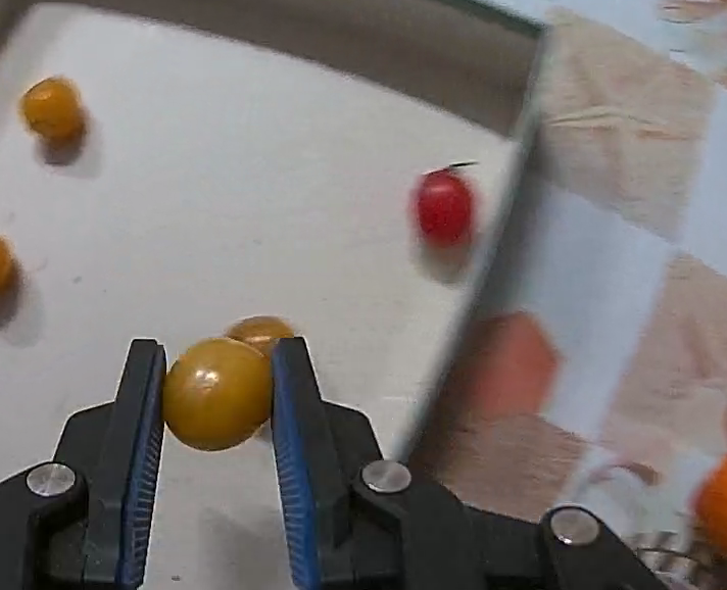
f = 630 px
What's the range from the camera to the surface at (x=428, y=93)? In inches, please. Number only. 7.6
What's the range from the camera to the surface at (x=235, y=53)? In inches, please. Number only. 7.8
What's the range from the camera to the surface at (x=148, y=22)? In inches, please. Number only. 8.0
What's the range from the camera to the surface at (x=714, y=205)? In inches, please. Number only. 7.2
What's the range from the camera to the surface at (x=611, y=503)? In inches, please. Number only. 6.8
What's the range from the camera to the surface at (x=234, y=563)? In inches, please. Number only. 6.7
